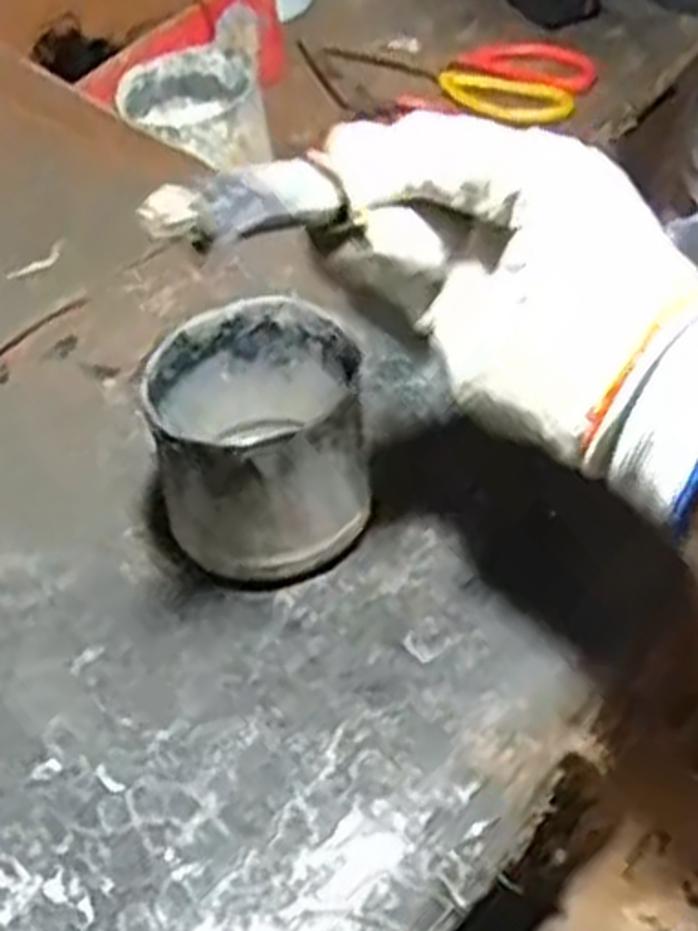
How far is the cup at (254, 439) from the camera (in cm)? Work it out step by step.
Edge pixels: (254, 296), (254, 584)
Physical size parallel to the image plane ≈ 12.5 cm
Apparent size = 584 - 296 = 288 px
Focal length ≈ 1280 px
Depth = focal length * physical size / apparent size = 1280 * 12.5 / 288 = 55.6 cm
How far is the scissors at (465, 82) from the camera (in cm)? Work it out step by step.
Edge pixels: (318, 54), (583, 54)
Physical size parallel to the image plane ≈ 18.6 cm
Apparent size = 583 - 318 = 265 px
Depth = focal length * physical size / apparent size = 1280 * 18.6 / 265 = 89.8 cm
